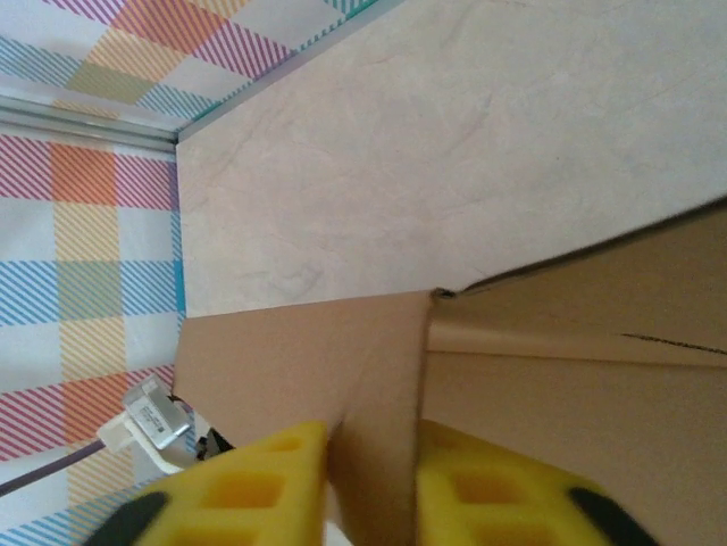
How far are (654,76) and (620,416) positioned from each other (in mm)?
211

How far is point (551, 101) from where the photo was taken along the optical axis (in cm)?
32.0

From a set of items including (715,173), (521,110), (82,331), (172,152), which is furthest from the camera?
(172,152)

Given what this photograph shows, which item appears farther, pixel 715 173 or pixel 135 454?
pixel 135 454

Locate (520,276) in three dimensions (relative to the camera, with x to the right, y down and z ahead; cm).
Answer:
(12.3, 0.2, 33.6)

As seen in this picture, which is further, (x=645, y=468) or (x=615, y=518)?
(x=645, y=468)

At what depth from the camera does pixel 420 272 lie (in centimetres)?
40.1

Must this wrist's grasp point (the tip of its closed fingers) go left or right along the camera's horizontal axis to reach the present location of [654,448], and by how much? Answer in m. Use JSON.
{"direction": "right", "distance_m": 0.135}

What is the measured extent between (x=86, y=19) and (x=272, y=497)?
0.545 metres

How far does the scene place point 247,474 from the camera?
0.235 ft

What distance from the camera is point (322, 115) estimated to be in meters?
0.485

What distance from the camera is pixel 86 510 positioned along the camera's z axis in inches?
25.08

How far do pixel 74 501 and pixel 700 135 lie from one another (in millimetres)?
814

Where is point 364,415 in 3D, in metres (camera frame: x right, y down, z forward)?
(0.001, 0.027, 0.086)

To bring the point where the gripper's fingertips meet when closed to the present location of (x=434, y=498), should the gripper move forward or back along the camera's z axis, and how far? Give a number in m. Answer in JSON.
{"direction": "back", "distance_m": 0.031}

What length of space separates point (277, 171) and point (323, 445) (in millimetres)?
494

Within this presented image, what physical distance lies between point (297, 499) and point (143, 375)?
0.742 meters

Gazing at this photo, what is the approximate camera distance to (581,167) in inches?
12.13

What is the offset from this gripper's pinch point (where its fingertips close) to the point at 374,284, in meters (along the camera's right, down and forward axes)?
(0.014, -0.025, 0.346)

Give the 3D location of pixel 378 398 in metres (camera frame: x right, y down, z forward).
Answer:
(0.004, 0.023, 0.083)

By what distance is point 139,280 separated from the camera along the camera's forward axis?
0.720 metres

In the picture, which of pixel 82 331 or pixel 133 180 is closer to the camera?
pixel 82 331

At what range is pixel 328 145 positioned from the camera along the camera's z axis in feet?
1.570

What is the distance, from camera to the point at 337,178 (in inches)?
18.52

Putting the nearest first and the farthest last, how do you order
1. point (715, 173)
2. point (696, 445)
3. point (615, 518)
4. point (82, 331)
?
point (615, 518)
point (696, 445)
point (715, 173)
point (82, 331)

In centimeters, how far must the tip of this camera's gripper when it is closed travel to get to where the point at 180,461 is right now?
23.4

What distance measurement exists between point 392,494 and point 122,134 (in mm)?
777
